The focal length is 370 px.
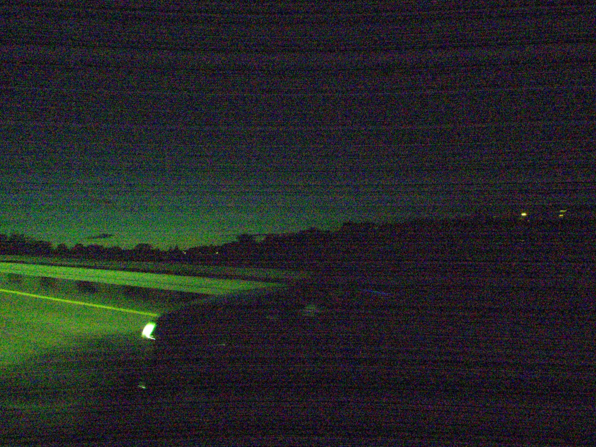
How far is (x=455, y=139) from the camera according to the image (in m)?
5.26

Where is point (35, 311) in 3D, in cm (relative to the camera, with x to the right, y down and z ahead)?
(-519, 167, 695)

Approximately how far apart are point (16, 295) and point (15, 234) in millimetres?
71868

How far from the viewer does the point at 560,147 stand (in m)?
1.95

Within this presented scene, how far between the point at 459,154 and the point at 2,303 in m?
9.42

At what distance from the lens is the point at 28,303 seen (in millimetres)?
7664

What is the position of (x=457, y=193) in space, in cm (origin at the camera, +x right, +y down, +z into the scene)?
(230, -41, 539)

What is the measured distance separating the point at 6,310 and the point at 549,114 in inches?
355

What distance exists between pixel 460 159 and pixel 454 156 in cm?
42

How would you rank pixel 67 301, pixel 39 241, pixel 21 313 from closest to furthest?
pixel 21 313, pixel 67 301, pixel 39 241

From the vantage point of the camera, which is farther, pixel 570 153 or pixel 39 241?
pixel 39 241

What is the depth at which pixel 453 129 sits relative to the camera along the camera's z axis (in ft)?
17.5

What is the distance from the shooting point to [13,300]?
26.8ft

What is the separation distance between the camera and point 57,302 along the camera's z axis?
310 inches

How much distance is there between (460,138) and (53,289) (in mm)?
10500

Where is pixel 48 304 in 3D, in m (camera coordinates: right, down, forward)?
(-5.40, 1.69, 7.63)

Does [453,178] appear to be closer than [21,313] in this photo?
Yes

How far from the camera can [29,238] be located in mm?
66641

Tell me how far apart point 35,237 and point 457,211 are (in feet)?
268

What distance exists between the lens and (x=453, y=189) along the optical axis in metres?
5.34

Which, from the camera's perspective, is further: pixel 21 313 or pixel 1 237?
pixel 1 237

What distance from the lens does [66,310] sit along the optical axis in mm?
7040

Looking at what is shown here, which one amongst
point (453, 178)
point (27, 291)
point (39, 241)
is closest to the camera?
point (453, 178)
